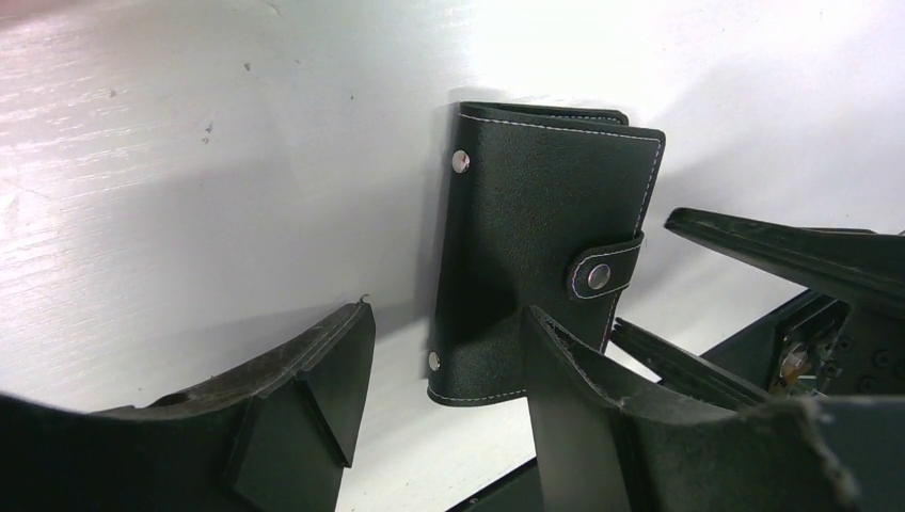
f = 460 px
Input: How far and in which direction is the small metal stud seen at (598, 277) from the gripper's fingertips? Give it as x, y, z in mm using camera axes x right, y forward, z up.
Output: 55, 18, 11
